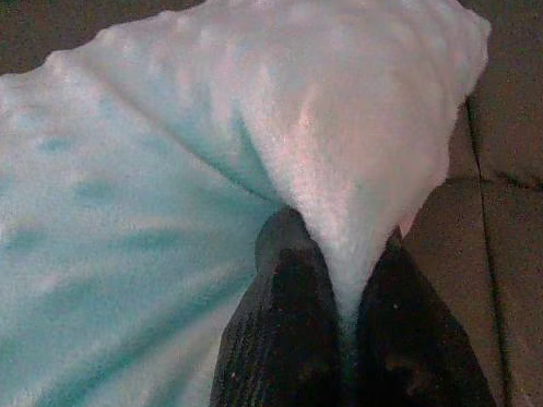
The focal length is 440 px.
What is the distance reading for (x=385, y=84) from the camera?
9.0cm

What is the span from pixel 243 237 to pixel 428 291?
0.161 ft

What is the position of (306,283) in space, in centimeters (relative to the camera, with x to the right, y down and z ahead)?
(0.5, 1.2, 6.5)

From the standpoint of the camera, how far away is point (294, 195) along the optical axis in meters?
0.080

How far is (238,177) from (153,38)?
0.062 m

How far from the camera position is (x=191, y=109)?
114 millimetres

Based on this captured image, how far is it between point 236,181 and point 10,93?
0.083 m

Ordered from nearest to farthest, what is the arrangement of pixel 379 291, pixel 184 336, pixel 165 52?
1. pixel 379 291
2. pixel 184 336
3. pixel 165 52

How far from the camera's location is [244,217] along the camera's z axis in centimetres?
10.5

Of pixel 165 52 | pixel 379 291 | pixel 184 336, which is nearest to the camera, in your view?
pixel 379 291

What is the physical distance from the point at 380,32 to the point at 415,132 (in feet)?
0.132

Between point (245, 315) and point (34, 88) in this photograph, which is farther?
point (34, 88)

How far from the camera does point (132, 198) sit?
106mm

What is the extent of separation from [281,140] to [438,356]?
4.7 centimetres

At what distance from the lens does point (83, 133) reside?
0.118 metres

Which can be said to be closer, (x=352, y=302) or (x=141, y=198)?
(x=352, y=302)

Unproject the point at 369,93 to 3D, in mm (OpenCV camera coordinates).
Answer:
(20, -22, 87)

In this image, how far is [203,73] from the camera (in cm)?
11.7

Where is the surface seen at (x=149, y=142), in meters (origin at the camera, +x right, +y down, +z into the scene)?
(-0.031, -0.015, 0.113)

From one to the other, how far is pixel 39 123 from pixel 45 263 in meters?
0.047

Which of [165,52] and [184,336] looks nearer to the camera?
[184,336]

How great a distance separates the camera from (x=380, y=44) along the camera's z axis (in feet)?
0.346

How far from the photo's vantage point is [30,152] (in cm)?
11.5
